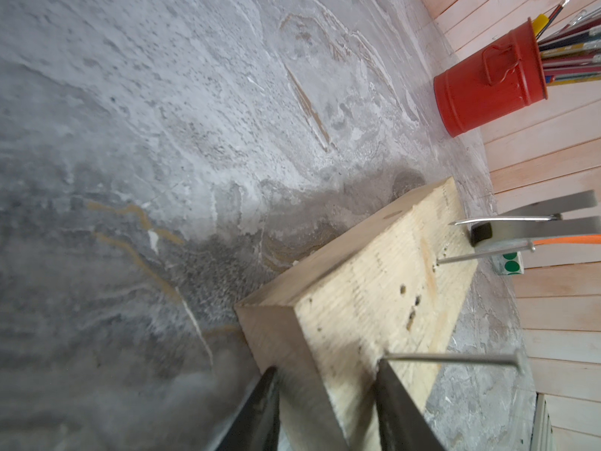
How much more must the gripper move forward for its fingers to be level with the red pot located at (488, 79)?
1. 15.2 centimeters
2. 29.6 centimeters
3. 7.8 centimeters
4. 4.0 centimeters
2
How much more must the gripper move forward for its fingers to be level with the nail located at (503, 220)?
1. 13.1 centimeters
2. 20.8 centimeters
1
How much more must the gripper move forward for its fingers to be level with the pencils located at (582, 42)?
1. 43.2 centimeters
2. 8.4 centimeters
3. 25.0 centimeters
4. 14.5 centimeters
3
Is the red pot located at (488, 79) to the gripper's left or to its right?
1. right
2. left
1
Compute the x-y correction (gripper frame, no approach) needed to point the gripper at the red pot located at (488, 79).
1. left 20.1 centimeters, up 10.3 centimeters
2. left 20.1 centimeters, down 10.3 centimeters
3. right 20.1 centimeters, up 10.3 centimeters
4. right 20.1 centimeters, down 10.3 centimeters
3
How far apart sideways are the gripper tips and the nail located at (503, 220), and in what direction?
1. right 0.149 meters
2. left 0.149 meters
1
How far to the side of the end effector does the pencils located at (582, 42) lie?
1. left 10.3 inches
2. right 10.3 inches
2
